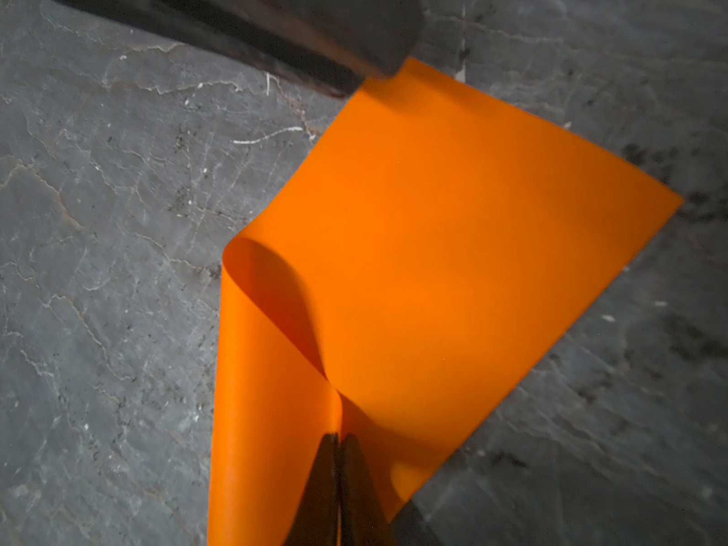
Identify whichever of the paper at <441, 226> and the surface at <6, 84> lies farther from the camera. Reply in plain English.
Of the paper at <441, 226> and the surface at <6, 84>, the camera is farther from the surface at <6, 84>.
Is the surface at <496, 366> more than 60mm from where the picture was taken? Yes or no?
yes
From this vantage point, how far off is the surface at <521, 40>? Reply in plain English.
The surface at <521, 40> has a depth from the camera of 104mm.
At what distance from the camera does the surface at <578, 150> appear? Reply in plain English.
The surface at <578, 150> is at a depth of 92mm.
Find out if the surface at <543, 186> is farther than 40mm from the camera
Yes or no?
yes
